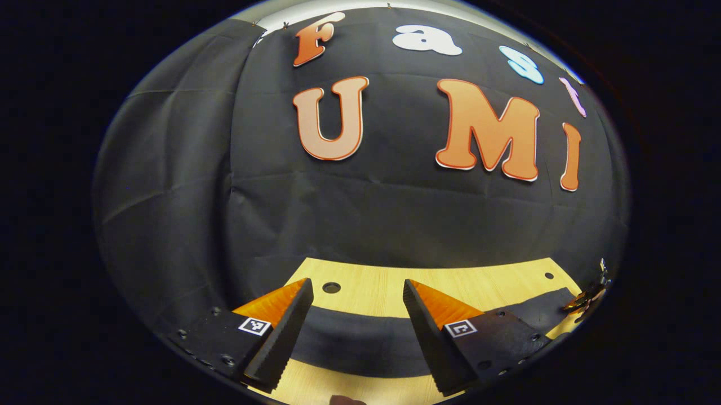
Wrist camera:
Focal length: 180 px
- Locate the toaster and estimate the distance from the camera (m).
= Toaster not visible.
